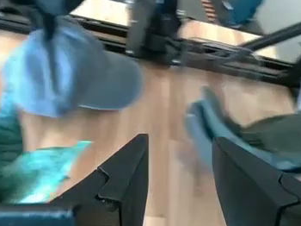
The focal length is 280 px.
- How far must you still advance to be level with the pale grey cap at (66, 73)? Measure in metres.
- 0.319 metres
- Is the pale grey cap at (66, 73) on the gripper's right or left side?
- left
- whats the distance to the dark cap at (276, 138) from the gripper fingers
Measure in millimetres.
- 365 millimetres
